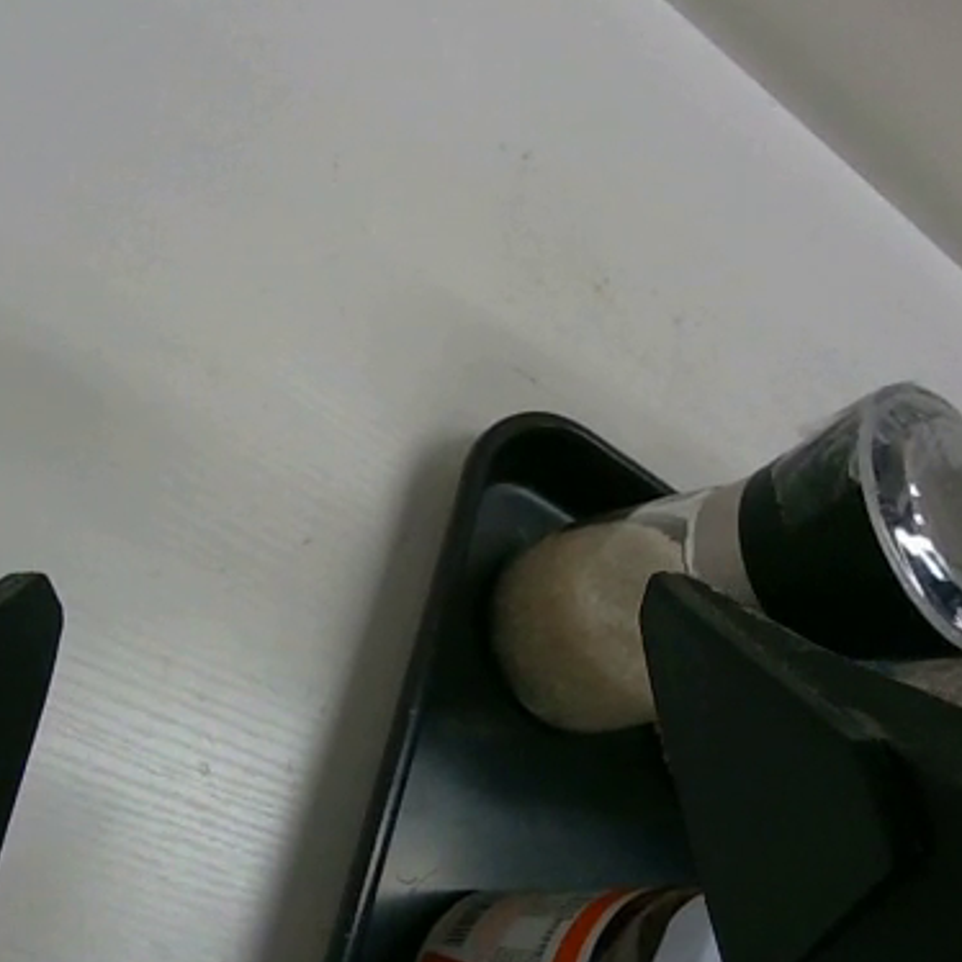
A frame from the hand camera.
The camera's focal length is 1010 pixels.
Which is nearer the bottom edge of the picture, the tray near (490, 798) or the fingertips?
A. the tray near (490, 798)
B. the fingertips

A. the tray near (490, 798)

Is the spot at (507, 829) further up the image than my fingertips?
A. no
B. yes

A. no

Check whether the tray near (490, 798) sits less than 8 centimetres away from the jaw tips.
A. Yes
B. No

B. No

